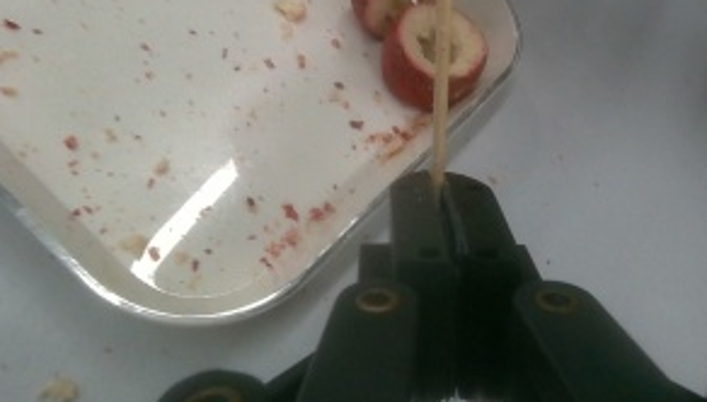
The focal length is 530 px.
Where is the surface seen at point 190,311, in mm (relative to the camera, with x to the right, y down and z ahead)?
(-35, 24, 115)

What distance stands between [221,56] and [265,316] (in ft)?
0.240

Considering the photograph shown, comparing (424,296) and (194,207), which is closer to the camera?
(424,296)

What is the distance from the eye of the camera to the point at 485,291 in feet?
0.255

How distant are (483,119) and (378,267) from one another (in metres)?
0.104

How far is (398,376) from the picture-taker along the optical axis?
0.057m

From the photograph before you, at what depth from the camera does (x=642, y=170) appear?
0.609 ft

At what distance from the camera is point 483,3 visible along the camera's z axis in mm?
174

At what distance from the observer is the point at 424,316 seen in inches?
2.97

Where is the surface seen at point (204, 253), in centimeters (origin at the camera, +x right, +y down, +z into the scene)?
(-3.5, 1.2, 12.8)

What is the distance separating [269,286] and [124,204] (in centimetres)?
3.9

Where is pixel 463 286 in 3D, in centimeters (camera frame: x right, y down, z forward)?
(1.7, 1.3, 7.9)

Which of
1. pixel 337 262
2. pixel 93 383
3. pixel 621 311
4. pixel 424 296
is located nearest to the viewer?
pixel 424 296

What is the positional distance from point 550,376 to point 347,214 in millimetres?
89

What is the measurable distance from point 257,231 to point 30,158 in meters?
0.054

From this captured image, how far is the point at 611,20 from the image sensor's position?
0.215 m

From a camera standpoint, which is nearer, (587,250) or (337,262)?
(337,262)

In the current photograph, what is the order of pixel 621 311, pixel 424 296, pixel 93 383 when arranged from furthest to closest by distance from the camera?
pixel 621 311 → pixel 93 383 → pixel 424 296

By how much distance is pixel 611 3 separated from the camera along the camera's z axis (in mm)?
219

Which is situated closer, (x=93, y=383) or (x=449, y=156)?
(x=93, y=383)

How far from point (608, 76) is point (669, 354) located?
10.6cm

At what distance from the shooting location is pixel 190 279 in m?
0.125

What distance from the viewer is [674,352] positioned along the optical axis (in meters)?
0.159
